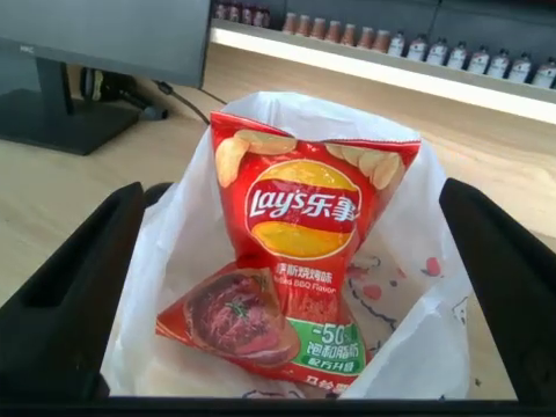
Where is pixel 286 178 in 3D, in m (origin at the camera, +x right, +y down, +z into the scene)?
(0.006, -0.020, 0.262)

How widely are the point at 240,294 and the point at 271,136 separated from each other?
12.1cm

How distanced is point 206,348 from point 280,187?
11.6 centimetres

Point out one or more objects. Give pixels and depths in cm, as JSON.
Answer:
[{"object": "shopping bag", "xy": [421, 336], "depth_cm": 20.8}]

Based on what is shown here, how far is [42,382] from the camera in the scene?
62mm

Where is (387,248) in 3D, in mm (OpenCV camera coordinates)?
(106, 39, 372)

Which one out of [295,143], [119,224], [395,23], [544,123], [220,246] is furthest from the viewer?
[395,23]

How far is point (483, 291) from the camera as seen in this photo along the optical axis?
0.100 meters

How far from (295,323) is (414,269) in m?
0.169

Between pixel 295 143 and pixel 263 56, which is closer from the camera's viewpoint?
pixel 295 143

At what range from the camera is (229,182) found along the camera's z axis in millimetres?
283

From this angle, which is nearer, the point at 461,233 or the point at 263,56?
the point at 461,233

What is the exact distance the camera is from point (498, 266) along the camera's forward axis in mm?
93

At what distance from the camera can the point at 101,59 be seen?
522 millimetres

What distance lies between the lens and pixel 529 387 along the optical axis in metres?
0.081

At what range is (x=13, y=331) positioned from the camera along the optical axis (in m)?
0.066

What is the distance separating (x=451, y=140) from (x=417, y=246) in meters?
0.241

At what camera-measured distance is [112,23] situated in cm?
50.7
